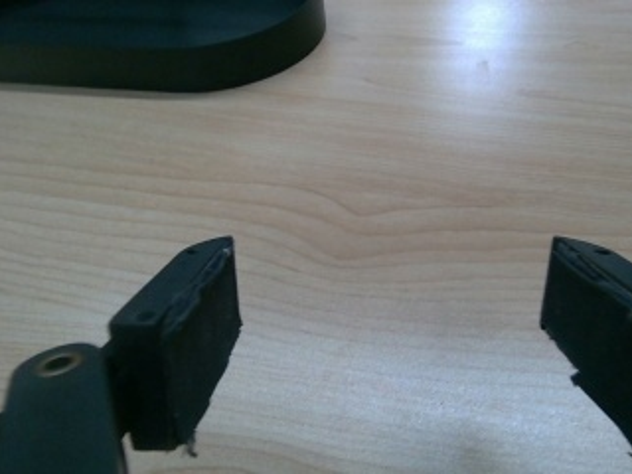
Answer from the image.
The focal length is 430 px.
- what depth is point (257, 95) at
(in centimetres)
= 26.4
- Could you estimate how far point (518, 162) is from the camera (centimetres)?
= 20.2
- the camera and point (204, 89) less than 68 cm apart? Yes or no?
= yes
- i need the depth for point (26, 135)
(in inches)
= 10.5
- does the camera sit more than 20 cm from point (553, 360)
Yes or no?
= no
